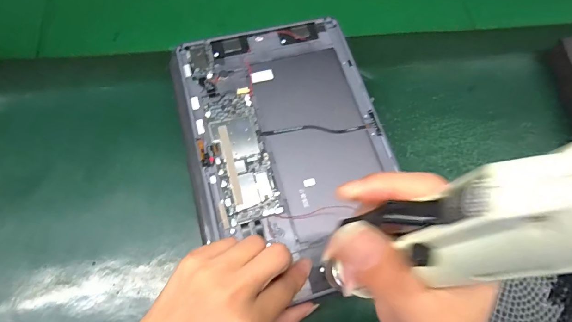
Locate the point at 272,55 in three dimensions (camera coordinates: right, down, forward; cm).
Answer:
(-1.3, -10.6, 33.1)

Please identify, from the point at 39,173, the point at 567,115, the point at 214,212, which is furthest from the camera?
the point at 567,115

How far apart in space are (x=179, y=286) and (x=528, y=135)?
1.198ft

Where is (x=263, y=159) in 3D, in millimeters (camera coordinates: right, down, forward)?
(-20, -1, 292)

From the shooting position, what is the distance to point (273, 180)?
0.286 m

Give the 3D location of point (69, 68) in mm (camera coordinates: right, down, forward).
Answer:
(-224, -96, 341)

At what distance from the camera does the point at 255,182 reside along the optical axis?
0.932 ft

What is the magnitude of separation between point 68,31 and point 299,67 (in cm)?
28.7

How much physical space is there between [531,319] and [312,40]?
31.8cm

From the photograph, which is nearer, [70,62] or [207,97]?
[207,97]

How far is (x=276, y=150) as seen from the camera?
0.297 meters

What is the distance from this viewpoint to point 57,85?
13.17 inches

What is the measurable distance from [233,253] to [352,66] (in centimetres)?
21.5

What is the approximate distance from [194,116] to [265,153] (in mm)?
73

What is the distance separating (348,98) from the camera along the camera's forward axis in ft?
1.042

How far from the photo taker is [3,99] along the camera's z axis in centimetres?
32.9

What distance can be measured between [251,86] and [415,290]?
23.8 cm

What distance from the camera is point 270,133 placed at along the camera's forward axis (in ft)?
0.990

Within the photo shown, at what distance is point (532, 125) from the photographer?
345 mm

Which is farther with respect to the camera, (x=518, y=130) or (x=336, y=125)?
(x=518, y=130)

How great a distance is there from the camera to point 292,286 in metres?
0.238

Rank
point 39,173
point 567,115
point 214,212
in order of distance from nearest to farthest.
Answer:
point 214,212, point 39,173, point 567,115
